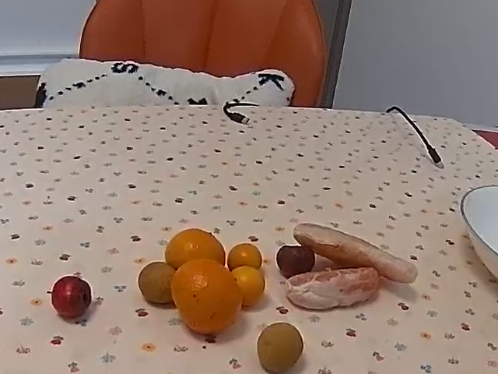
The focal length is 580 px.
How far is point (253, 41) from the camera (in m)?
1.08
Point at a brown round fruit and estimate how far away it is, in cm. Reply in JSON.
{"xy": [279, 347], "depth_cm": 31.1}
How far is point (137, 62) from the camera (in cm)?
108.5
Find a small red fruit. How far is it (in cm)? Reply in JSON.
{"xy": [71, 294], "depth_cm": 32.6}
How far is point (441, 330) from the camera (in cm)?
36.8
